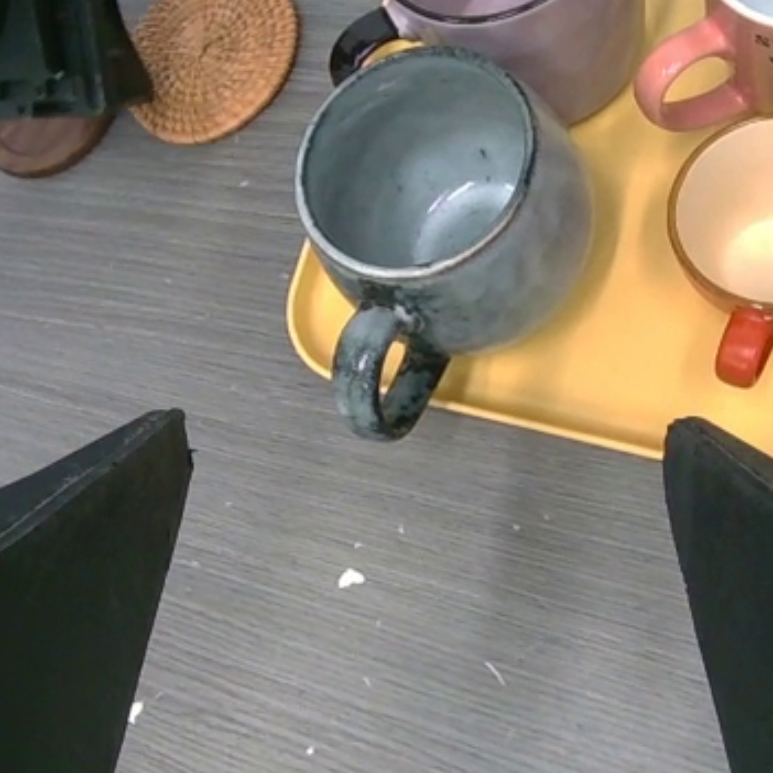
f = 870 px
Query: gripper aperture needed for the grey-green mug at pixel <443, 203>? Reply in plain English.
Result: In reality, the grey-green mug at pixel <443, 203> is 9.1 centimeters wide.
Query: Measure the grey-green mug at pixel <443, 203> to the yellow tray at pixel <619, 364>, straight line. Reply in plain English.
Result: The vector from the grey-green mug at pixel <443, 203> to the yellow tray at pixel <619, 364> has a length of 9.5 centimeters.
